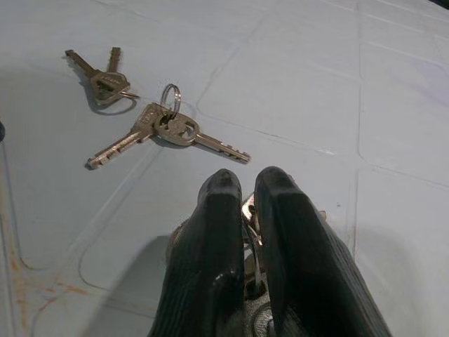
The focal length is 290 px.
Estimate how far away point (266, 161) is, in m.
0.15
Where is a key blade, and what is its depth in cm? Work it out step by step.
Pixel: (206, 140)
Edges: (195, 136), (250, 159)
Size in pixels = √((250 - 195)² + (159 - 136)²) = 60 px
Real size ≈ 3.1 cm
Depth = focal length · real size / size in pixels = 290 · 3.1 / 60 = 15.0 cm
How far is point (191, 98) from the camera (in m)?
0.17
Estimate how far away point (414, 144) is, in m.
0.20
